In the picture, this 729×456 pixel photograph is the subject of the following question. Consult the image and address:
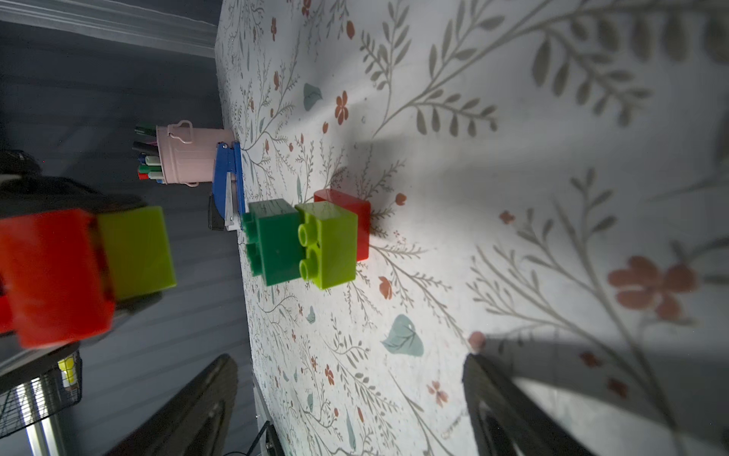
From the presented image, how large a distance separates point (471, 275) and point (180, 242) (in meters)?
0.633

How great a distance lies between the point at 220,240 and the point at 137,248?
0.556 meters

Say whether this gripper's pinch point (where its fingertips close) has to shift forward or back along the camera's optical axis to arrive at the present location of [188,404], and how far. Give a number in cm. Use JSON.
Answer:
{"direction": "back", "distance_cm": 2.5}

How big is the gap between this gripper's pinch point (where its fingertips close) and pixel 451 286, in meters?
0.048

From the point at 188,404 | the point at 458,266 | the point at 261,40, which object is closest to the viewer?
the point at 188,404

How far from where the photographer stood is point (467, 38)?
0.084 m

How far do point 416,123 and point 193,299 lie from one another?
654 millimetres

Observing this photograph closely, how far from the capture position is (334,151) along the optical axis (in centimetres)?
16.7

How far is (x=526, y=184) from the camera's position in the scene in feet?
0.244

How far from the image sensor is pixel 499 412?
0.074 metres

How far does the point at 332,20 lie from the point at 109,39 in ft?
1.900

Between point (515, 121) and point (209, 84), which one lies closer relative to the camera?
point (515, 121)

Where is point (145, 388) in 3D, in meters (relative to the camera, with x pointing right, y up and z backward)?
(-0.455, -0.339, -0.561)

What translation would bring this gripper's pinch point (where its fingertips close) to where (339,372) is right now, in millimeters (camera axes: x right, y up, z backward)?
(-11, -60, -108)

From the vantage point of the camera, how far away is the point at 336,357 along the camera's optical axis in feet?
0.672

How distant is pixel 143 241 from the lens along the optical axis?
10.0cm

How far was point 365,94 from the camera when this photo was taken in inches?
5.24

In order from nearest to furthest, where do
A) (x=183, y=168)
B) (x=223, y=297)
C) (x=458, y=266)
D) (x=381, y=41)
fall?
(x=458, y=266) → (x=381, y=41) → (x=183, y=168) → (x=223, y=297)

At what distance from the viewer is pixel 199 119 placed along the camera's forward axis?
555 millimetres

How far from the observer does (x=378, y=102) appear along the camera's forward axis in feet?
0.408

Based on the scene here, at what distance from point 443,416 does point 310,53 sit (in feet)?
0.696

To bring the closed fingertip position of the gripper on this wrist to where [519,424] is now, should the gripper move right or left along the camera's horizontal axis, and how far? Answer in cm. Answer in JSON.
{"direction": "right", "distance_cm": 4.2}

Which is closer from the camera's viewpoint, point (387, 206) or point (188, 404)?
point (188, 404)

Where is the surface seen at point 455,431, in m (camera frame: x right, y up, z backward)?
(0.044, -0.083, -0.109)

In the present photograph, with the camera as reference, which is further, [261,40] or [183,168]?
[183,168]

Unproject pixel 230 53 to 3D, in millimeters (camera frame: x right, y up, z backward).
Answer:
(-193, 250, -404)

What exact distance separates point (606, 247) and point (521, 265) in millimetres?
20
